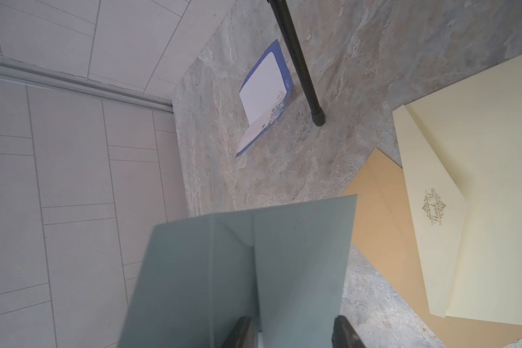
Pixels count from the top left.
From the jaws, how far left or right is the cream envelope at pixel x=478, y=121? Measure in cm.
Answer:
18.1 centimetres to the right, approximately.
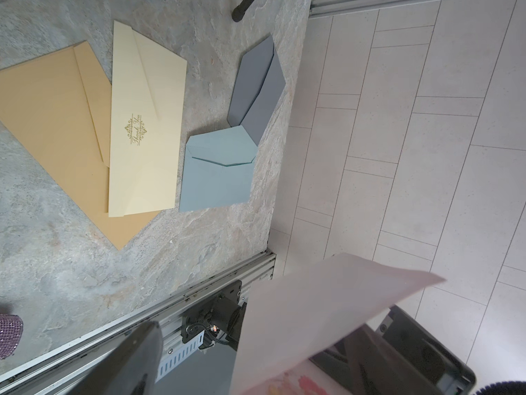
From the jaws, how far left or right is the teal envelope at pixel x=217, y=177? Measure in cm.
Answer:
7.7 centimetres to the left, approximately.
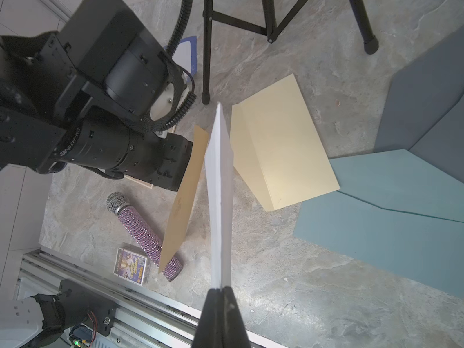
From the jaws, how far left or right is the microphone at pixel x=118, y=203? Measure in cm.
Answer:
23.5 centimetres to the left, approximately.
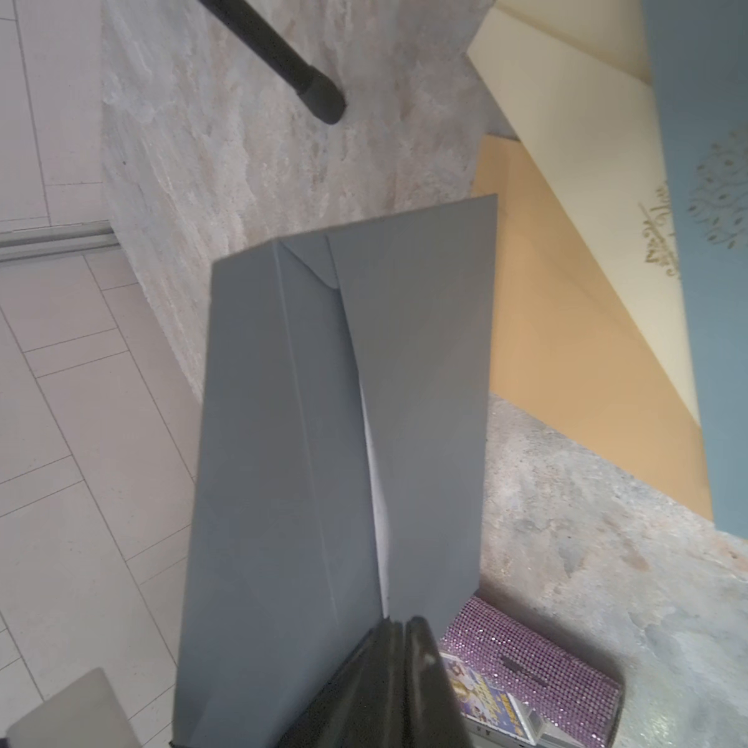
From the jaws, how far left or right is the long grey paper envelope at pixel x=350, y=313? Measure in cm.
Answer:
1.5 centimetres to the left, approximately.
